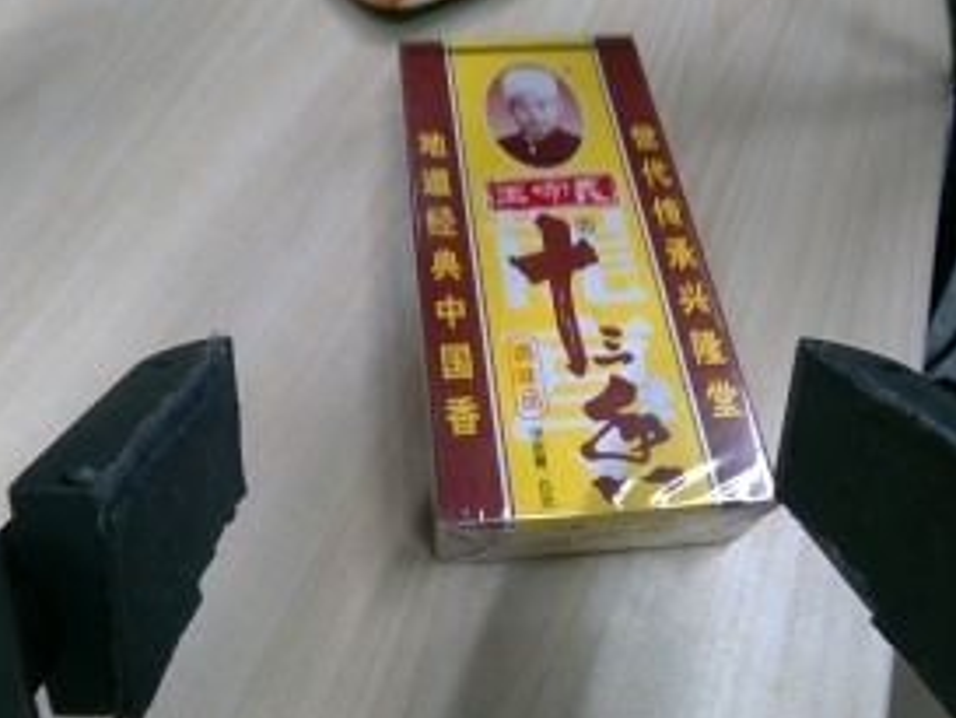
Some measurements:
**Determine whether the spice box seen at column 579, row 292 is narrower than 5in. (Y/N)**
Y

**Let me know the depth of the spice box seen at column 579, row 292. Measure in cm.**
14.7cm

